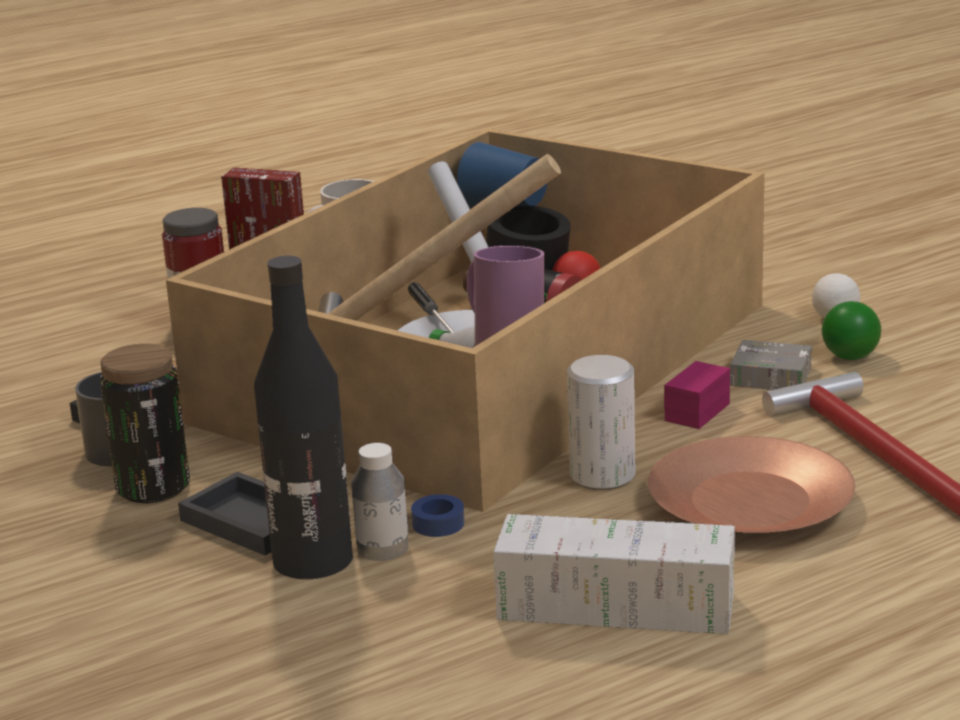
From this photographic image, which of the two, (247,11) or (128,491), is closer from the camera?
(128,491)

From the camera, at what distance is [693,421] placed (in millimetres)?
1963

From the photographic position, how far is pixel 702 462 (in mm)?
1868

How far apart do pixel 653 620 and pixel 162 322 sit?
924 millimetres

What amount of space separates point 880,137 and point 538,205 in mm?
719

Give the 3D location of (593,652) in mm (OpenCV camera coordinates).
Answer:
(97, 250, 1585)

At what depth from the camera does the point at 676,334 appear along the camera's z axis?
2.088 m

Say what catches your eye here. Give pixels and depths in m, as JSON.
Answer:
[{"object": "plate", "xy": [751, 483], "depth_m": 1.840}, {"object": "can", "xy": [601, 422], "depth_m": 1.815}]

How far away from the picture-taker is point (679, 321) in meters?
2.088

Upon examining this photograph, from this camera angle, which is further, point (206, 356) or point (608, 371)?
point (206, 356)

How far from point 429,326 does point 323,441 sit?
55.4 centimetres

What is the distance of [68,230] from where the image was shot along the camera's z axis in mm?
2630

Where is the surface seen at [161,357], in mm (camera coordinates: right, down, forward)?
(-315, -2, 1834)

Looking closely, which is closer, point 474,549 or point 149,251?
point 474,549

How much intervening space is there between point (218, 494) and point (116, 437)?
116mm

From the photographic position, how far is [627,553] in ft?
5.236

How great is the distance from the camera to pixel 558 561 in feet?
5.256

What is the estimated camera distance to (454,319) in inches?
87.30
